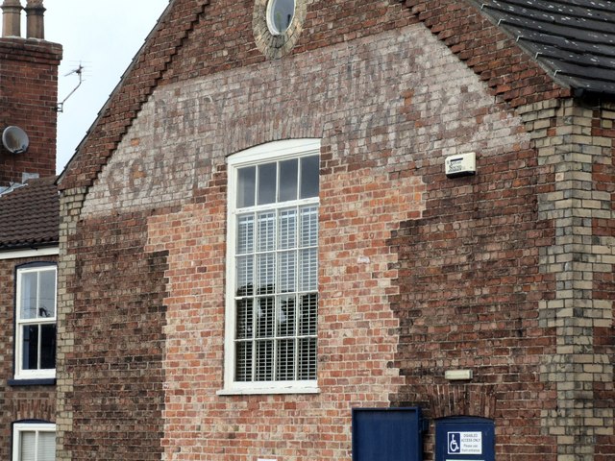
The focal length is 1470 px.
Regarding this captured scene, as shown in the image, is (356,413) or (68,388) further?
(68,388)

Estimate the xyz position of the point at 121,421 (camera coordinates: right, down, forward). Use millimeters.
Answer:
(-2416, 2478, 19094)

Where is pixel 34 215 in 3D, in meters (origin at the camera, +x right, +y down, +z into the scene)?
(-4.41, -0.24, 23.69)

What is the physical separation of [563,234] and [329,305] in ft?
11.2

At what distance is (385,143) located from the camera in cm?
1627

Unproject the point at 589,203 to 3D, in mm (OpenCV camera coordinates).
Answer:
(2736, -266, 14258)

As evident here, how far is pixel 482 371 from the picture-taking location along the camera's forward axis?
14859mm

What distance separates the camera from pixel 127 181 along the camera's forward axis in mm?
19547

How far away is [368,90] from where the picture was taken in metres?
16.6

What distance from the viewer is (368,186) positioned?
1641cm

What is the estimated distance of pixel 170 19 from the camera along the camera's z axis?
19.4 metres

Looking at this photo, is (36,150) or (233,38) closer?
(233,38)

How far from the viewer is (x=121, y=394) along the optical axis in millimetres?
19141

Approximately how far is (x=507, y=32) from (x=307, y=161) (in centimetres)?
335

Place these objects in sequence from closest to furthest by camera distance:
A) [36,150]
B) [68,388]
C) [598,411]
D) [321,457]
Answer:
[598,411] < [321,457] < [68,388] < [36,150]

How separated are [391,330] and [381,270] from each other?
690mm

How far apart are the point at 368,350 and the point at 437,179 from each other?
206 cm

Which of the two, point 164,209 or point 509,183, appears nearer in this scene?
point 509,183

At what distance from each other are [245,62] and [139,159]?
2.17 meters

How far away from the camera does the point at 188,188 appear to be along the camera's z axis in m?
18.6

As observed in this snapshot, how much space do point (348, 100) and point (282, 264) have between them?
2154 mm

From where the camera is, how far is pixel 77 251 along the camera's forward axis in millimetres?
20125

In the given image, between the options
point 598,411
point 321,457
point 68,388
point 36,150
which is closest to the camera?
point 598,411
